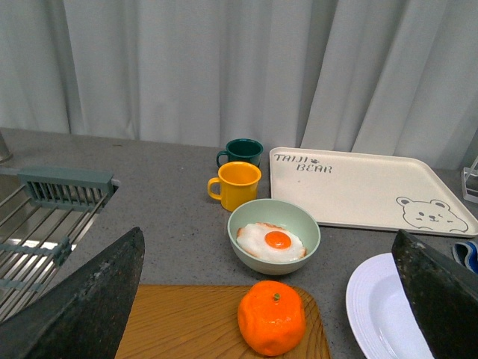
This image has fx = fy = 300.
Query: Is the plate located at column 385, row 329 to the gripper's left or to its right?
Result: Right
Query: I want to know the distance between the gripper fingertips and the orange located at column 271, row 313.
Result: 23.2 cm
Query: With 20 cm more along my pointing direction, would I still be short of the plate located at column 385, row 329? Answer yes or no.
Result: No
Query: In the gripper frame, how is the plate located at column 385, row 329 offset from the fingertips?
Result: 17.0 cm to the right, then 26.8 cm down, then 14.5 cm forward
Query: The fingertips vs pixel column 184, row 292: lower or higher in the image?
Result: Higher
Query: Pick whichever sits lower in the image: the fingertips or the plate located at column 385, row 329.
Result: The plate located at column 385, row 329
